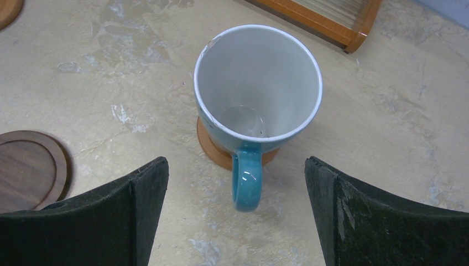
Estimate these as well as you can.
- the tan coaster @ (219, 155) separation from fingertips: 0.09 meters
- gripper advance to level with the light blue cup @ (258, 80): 0.08 meters
- lateral correction for the light blue cup @ (258, 80): Right
